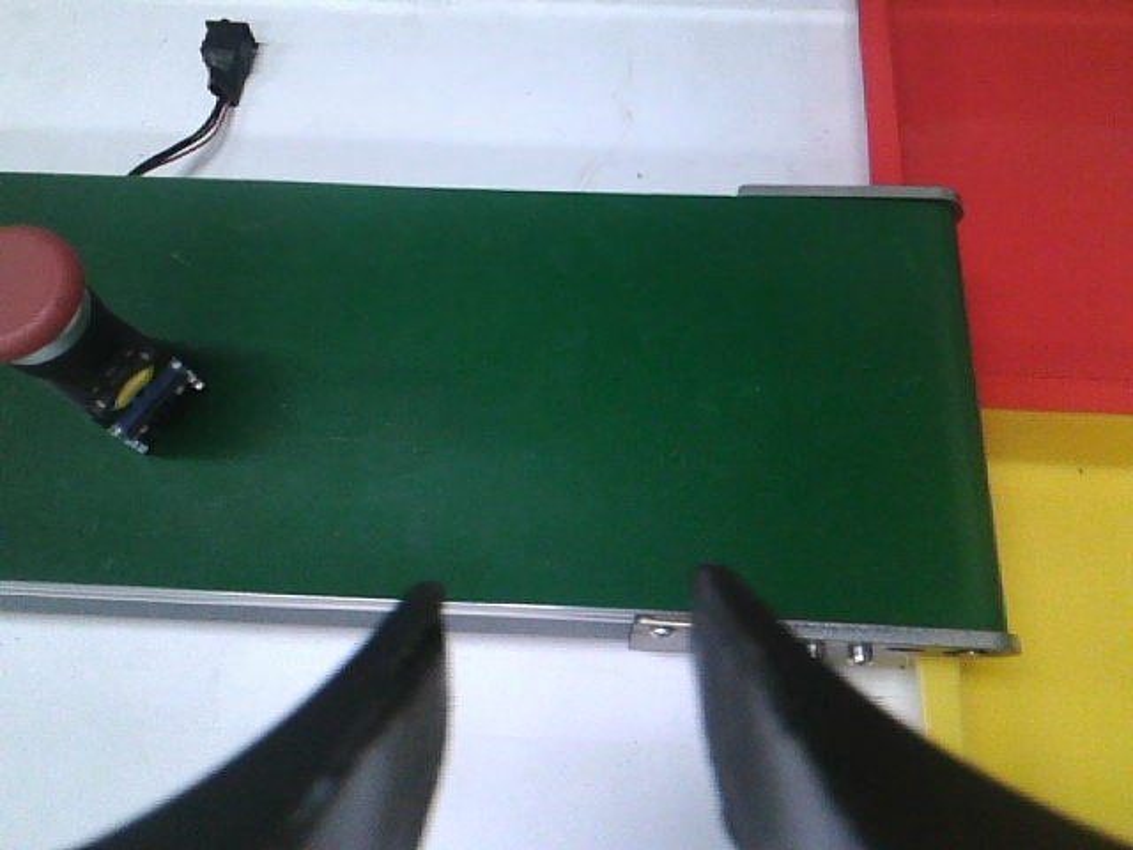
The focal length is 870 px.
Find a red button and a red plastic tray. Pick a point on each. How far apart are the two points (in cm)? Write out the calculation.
Red button: at (41, 270), depth ≈ 21.8 cm
Red plastic tray: at (997, 98), depth ≈ 40.7 cm
Gap across the image ≈ 34.8 cm
Depth gap = 40.7 - 21.8 = 18.9 cm
Straight-line distance = √(gap across the image² + depth gap²) = √(34.8² + 18.9²) = 39.6 cm
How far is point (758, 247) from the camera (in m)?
0.304
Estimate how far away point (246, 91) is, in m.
0.422
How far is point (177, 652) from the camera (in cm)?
32.9
